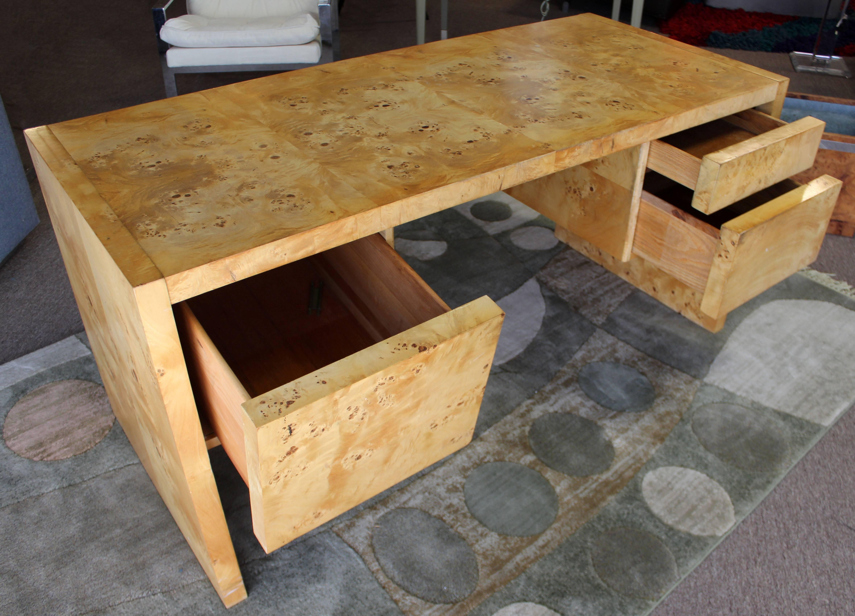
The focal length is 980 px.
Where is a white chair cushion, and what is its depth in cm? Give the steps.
Pixel: (240, 32)
Edge pixels: (160, 33), (319, 30)
Span in pixels = √((319 − 160)² + (33 − 30)²) = 159 px
Real span ≈ 56.9 cm
Distance from the camera = focal length × real span ÷ span in pixels = 980 × 56.9 ÷ 159 = 350.7 cm
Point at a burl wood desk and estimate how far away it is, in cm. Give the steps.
Pixel: (362, 170)
Edge pixels: (92, 350), (817, 122)
Span in pixels = √((817 − 92)² + (350 − 122)²) = 760 px
Real span ≈ 151.8 cm
Distance from the camera = focal length × real span ÷ span in pixels = 980 × 151.8 ÷ 760 = 195.7 cm
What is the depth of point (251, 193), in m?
1.78
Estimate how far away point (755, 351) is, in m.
2.57
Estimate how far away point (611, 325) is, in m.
2.67
